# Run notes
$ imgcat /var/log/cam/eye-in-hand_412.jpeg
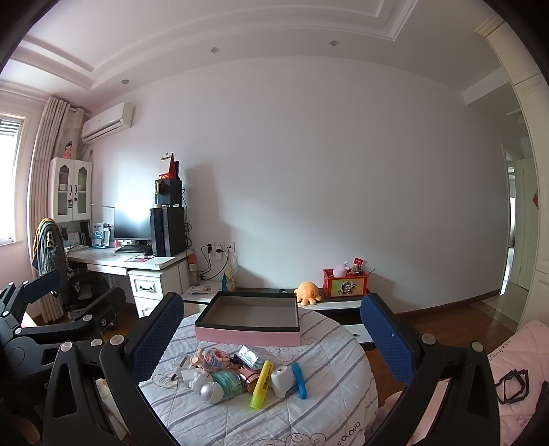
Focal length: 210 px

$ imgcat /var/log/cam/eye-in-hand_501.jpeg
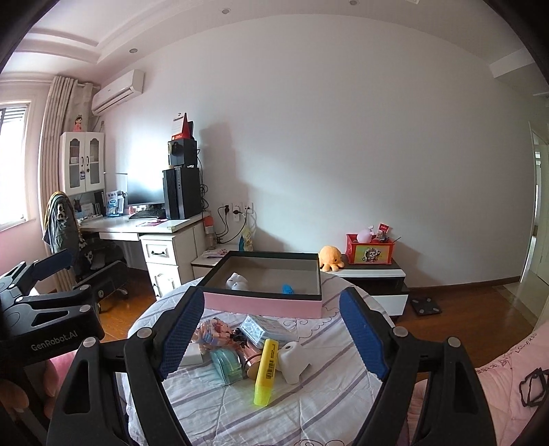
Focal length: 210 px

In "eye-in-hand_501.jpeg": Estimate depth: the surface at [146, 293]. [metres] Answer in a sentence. In camera coordinates, the surface at [146, 293] has a depth of 1.75 m.
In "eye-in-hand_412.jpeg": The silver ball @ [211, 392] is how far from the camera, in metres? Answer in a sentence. The z-distance from the camera to the silver ball @ [211, 392] is 0.30 m.
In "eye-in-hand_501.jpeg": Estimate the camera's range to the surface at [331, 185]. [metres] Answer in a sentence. By my estimate, the surface at [331, 185] is 1.50 m from the camera.
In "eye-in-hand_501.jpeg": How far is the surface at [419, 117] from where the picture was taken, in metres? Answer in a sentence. The surface at [419, 117] has a depth from the camera of 1.22 m.
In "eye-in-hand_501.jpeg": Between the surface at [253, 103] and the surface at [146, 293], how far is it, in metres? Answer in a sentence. distance from the surface at [146, 293] to the surface at [253, 103] is roughly 1.95 m
